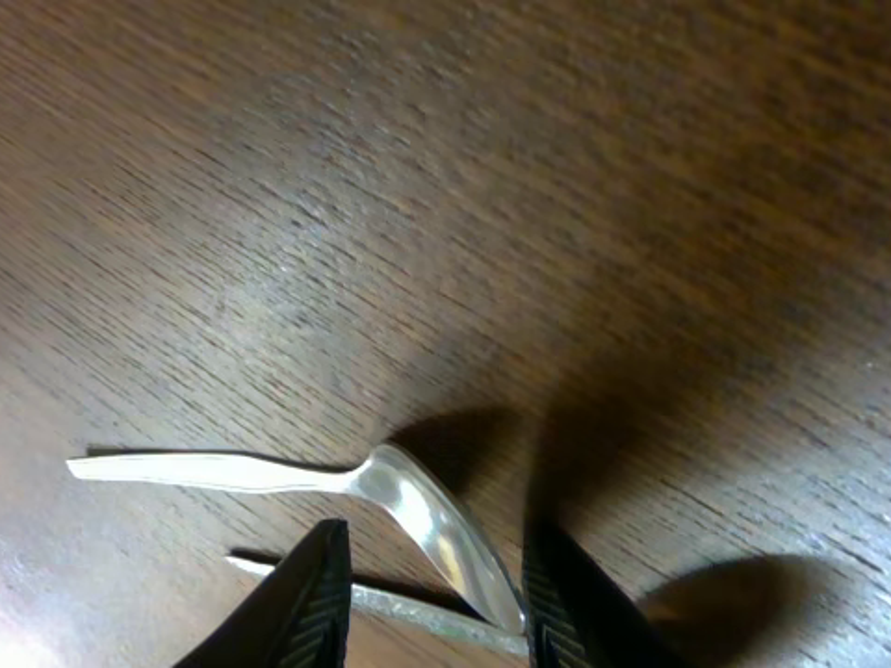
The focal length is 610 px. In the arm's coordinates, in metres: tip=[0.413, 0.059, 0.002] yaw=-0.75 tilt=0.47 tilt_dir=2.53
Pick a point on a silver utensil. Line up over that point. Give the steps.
Silver utensil: pixel (392, 481)
Where the gripper would land: (456, 517)
Gap right in the picture ≈ -0.012 m
Gap up in the picture ≈ 0.003 m
Picture right, in the arm's axes = (cos(yaw), sin(yaw)) = (cos(-0.75), sin(-0.75)) = (0.732, -0.682)
Picture up, in the arm's axes = (-sin(yaw), cos(yaw)) = (0.682, 0.732)
Move = gap right × picture right + gap up × picture up = -0.012 × (0.732, -0.682) + 0.003 × (0.682, 0.732) = (-0.007, 0.010) m
New position = tip + move = (0.413, 0.059) + (-0.007, 0.010) = (0.406, 0.069) m
Distance to move = √((-0.007)² + 0.010²) = 0.012 m
Lined up before the move (within 0.02 m)? 0.012 < 0.02, so yes
